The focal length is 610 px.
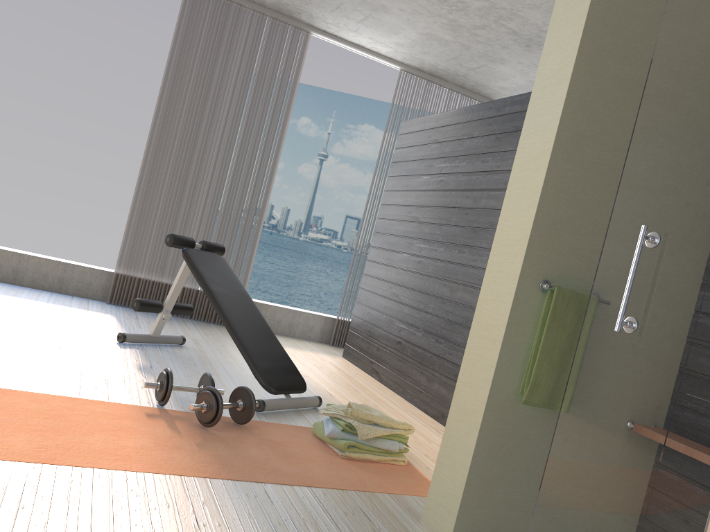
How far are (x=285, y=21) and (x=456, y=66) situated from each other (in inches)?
61.5

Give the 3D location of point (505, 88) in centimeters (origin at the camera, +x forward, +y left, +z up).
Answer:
(576, -141, 167)

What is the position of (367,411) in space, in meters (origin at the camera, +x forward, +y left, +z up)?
(2.85, -0.06, -0.67)

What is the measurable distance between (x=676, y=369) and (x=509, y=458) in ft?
2.70

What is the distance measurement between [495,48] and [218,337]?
3175mm

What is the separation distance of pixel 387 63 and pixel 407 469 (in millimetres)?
4118

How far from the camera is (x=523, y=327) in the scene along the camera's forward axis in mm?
2150

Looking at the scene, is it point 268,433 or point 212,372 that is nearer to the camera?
point 268,433

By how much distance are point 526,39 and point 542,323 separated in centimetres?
314

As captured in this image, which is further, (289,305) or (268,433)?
(289,305)

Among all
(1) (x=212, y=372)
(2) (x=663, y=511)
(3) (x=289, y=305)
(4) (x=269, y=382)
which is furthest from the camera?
(3) (x=289, y=305)

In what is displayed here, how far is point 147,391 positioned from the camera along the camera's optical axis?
9.82ft

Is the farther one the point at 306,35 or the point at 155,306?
the point at 306,35

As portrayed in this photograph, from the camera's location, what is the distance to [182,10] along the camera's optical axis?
16.6 feet

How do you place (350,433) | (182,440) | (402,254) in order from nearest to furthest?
1. (182,440)
2. (350,433)
3. (402,254)

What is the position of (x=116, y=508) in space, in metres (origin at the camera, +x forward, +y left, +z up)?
(1.80, 0.70, -0.71)

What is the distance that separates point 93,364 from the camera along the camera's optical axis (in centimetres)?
323

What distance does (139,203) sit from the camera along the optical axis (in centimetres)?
511

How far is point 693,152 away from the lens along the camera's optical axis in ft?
5.35

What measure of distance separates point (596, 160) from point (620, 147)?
117 millimetres

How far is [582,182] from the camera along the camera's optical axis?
2.18 metres

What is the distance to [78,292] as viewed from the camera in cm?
506

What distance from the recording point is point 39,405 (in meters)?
2.45
